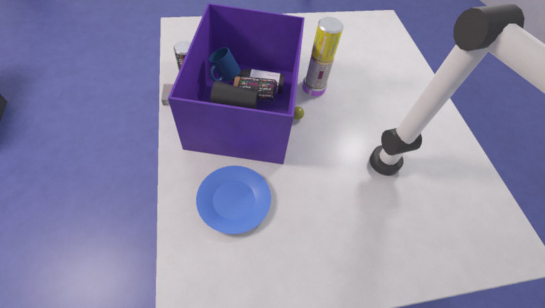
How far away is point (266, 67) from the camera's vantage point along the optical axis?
1.127m

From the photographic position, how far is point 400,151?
2.697ft

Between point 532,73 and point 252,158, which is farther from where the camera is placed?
point 252,158

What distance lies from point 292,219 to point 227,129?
29.1cm

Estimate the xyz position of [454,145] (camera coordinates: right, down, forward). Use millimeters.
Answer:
(589, -28, 1009)

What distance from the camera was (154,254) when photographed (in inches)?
54.89

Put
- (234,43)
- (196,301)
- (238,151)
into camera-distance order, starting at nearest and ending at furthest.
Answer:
(196,301) < (238,151) < (234,43)

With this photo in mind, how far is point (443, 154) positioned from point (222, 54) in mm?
766

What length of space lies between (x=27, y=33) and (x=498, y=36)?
2.648 m

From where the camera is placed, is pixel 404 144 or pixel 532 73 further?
pixel 404 144

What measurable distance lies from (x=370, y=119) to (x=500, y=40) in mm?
526

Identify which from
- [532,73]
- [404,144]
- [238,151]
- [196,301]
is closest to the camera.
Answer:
[532,73]

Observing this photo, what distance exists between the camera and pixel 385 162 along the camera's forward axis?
903 millimetres

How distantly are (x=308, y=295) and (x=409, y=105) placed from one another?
28.91 inches

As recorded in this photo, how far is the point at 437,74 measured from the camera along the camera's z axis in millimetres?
645

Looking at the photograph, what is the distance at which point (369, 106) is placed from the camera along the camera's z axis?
1.071 metres

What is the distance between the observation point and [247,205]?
0.834m

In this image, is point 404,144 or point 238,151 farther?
point 238,151

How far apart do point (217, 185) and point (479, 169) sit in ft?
2.630

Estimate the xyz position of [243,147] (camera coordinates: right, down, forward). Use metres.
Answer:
(-0.080, -0.019, 0.866)

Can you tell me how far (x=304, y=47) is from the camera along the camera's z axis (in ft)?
3.991

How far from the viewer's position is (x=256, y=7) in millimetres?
2479

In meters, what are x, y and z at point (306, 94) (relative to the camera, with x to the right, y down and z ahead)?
(0.119, -0.209, 1.080)
